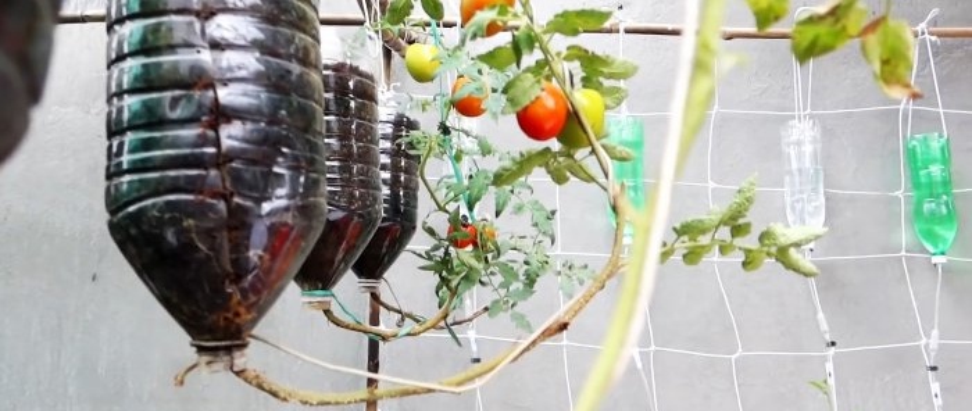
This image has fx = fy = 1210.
range the hanging water bottle at 932,192 to the green tomato at 590,114: 1.20m.
range the green plastic bottle at 628,168 to the ripening tomato at 545,114: 1.01m.
the hanging water bottle at 932,192 est. width: 0.07m.
range to the green plastic bottle at 628,168: 2.05m.
